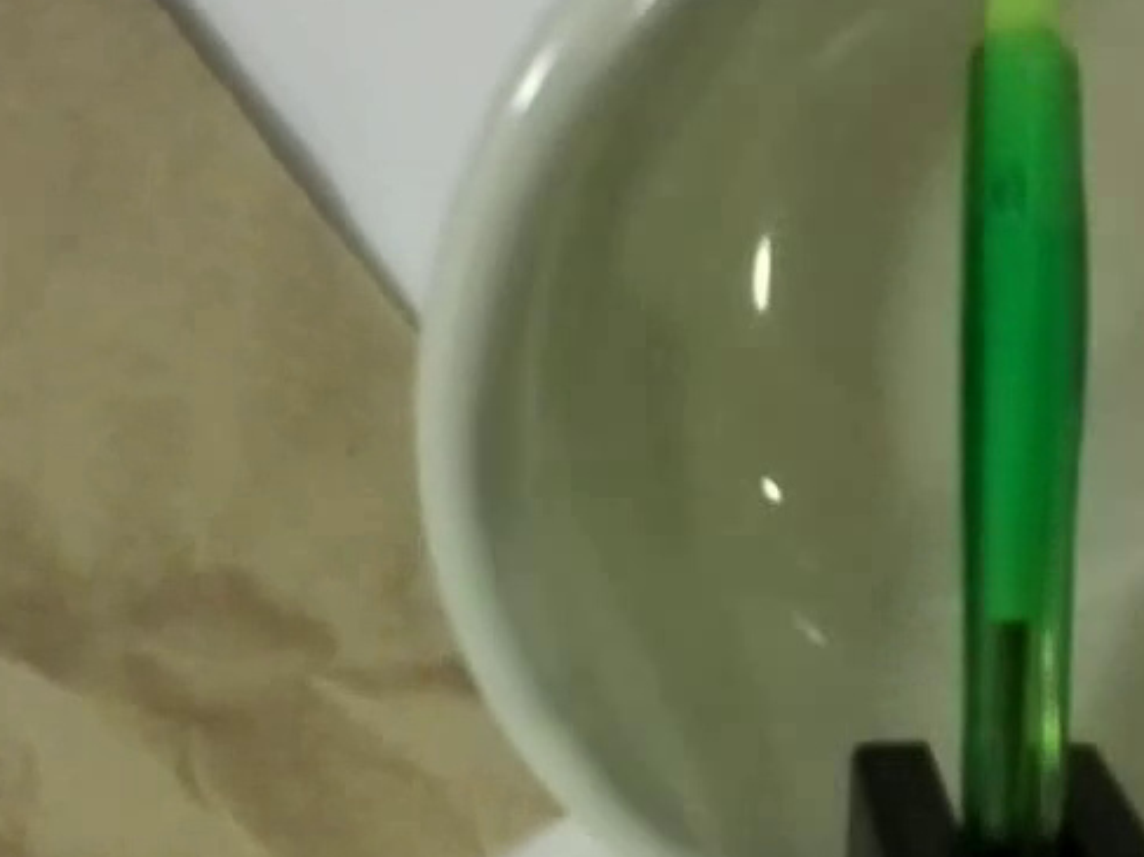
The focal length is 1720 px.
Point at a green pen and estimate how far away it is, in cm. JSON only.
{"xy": [1025, 292], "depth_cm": 14.9}
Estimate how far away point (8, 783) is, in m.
0.225
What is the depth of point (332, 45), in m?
0.192
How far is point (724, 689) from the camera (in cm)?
19.9
